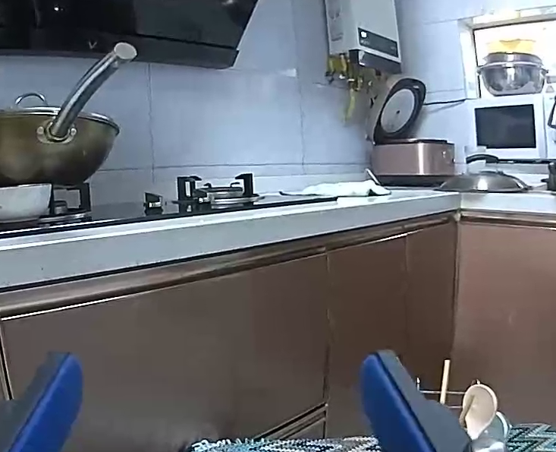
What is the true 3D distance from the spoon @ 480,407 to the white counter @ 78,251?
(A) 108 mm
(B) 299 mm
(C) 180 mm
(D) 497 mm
D
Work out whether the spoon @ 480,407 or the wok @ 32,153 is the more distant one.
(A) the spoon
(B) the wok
B
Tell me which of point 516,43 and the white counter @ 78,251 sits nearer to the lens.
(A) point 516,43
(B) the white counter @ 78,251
B
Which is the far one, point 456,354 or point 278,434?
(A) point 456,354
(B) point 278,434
A
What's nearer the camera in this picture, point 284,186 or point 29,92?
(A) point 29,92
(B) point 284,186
A
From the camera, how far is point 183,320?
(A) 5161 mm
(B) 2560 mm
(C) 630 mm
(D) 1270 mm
C
